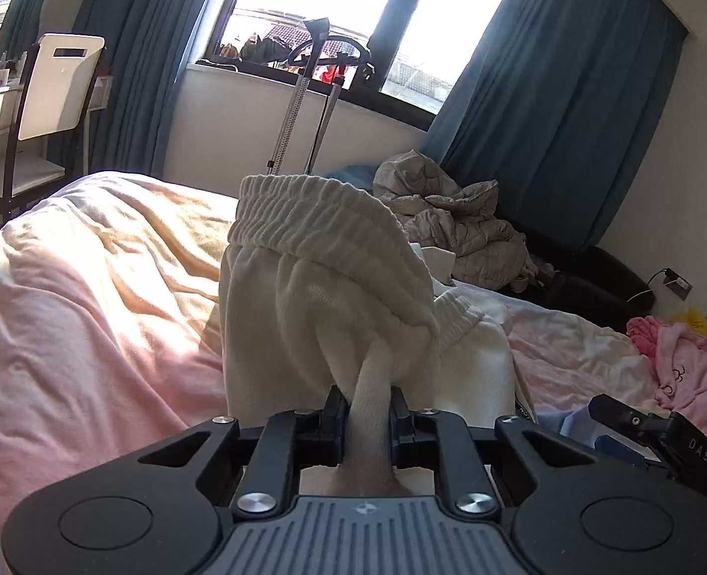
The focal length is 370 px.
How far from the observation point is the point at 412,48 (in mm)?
1531

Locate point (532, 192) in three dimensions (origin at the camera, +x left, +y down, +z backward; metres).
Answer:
(-0.903, -0.493, -1.692)

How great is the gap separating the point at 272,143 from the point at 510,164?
3.660 ft

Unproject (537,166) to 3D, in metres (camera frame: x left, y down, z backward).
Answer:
(-0.887, -0.601, -1.589)

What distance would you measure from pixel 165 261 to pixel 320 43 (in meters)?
1.10

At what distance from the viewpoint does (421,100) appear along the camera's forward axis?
5.464 ft

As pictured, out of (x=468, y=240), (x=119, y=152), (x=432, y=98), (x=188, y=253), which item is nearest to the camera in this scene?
(x=188, y=253)

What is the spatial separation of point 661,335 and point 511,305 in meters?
0.56

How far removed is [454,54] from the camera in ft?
5.04

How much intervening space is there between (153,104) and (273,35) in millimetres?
681

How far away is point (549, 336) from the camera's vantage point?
0.67 meters

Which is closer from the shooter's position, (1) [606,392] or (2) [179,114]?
(1) [606,392]

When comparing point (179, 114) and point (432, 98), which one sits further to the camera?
point (432, 98)

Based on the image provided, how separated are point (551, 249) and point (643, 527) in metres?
2.09

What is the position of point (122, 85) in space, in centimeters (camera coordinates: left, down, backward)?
(104.6, -92.4, -125.6)

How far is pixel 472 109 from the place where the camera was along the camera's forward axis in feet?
4.74

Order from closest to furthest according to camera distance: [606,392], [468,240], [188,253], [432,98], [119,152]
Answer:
[188,253] → [606,392] → [468,240] → [119,152] → [432,98]

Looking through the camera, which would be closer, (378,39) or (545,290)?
(545,290)

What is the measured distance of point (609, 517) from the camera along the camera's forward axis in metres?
0.05

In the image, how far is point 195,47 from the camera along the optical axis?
4.312ft

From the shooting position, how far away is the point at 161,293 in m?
0.35

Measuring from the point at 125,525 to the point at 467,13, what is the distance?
2051 millimetres

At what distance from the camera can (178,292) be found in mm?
368
